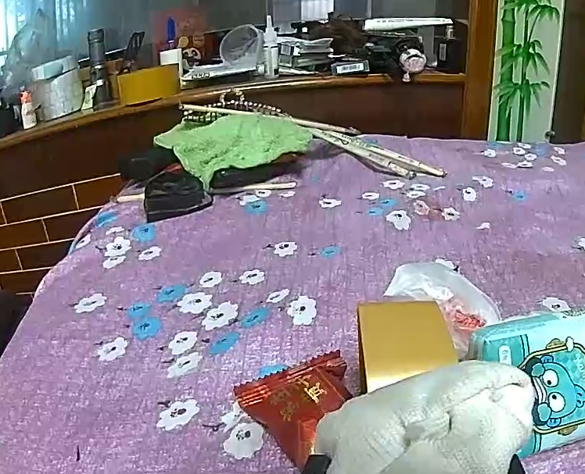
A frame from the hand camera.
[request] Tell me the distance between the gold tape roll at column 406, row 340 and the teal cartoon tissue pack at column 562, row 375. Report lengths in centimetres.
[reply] 7.8 cm or so.
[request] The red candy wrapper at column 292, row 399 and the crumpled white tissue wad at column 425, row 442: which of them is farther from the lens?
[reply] That would be the red candy wrapper.
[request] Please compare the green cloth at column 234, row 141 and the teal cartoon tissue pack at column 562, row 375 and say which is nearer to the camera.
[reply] Closer: the teal cartoon tissue pack
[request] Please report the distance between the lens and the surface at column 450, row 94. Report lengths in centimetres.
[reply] Approximately 78.8 cm.
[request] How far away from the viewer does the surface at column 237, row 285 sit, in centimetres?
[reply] Around 33.2 cm.
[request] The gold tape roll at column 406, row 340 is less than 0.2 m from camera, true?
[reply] yes
